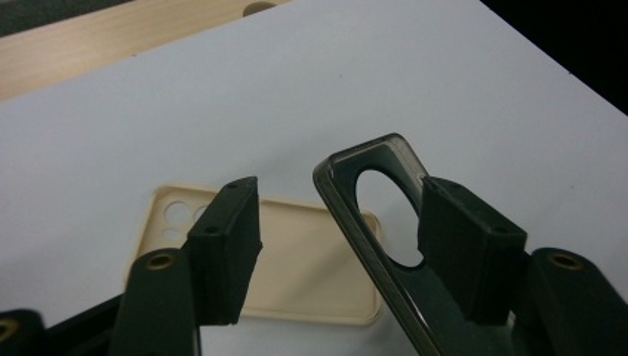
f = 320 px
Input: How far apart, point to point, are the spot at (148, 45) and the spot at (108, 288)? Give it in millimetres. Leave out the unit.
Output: 245
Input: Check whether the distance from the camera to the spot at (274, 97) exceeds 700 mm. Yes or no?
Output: no
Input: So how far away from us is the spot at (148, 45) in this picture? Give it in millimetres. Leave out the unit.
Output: 328
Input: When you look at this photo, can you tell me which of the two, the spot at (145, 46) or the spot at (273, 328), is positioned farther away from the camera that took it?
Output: spot at (145, 46)
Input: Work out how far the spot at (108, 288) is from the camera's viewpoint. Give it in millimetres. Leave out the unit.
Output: 204
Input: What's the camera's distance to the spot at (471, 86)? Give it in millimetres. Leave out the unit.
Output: 339
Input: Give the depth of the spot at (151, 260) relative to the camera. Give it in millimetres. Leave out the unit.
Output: 67
